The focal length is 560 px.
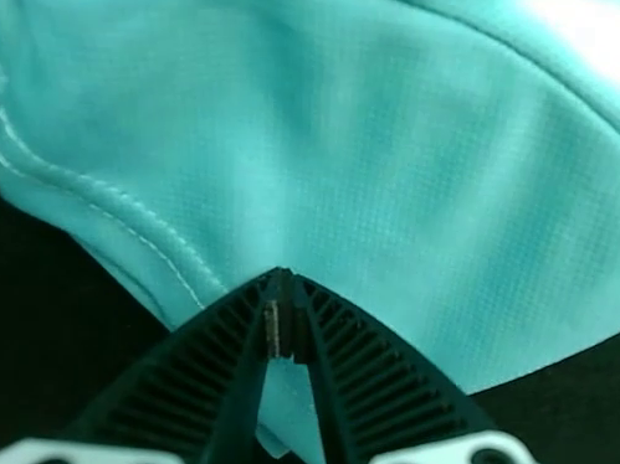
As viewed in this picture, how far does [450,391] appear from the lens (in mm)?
92

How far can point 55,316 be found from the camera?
14.1 centimetres

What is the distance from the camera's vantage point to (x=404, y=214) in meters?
0.129

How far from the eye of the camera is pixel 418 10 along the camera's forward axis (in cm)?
11.1

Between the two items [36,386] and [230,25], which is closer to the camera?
[230,25]

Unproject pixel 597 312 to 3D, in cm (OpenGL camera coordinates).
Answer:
(6.5, -1.8, -12.9)

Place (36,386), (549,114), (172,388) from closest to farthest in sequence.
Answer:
(172,388)
(549,114)
(36,386)

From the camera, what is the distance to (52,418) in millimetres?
155

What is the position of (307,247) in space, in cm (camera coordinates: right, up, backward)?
(-0.1, -0.4, -13.1)

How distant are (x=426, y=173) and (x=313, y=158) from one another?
0.084ft

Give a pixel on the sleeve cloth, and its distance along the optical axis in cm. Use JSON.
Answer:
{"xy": [392, 194], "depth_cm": 12.8}

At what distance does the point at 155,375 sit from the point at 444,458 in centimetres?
4.7

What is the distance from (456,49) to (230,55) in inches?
1.83

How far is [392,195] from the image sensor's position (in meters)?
0.128

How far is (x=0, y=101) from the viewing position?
11.4cm

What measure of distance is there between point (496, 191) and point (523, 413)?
0.066 m

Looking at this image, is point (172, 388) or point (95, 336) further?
point (95, 336)

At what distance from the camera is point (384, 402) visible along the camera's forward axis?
91 millimetres
